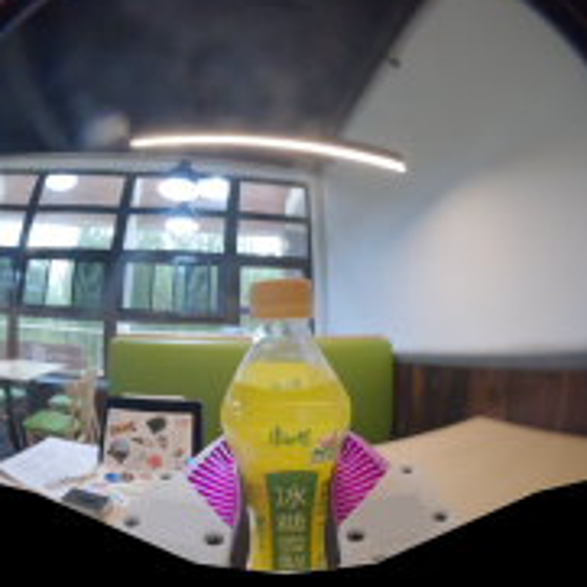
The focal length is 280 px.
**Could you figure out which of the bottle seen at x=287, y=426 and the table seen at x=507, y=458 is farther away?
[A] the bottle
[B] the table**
B

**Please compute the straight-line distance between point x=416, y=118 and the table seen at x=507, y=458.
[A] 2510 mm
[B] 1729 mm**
B

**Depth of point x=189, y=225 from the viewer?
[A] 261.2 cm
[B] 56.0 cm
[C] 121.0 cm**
A

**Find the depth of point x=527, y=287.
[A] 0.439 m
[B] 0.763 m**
B

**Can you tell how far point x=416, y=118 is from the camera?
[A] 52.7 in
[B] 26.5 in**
A

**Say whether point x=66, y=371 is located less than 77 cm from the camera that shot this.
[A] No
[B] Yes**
A

